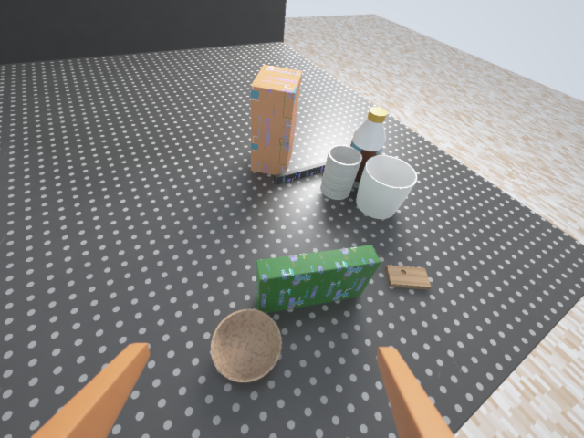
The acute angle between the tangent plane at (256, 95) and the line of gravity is 0 deg.
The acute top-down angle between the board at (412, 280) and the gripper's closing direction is 1 deg.
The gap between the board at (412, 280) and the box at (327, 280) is 5.0 centimeters.
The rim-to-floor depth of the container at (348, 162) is 7.8 centimeters.
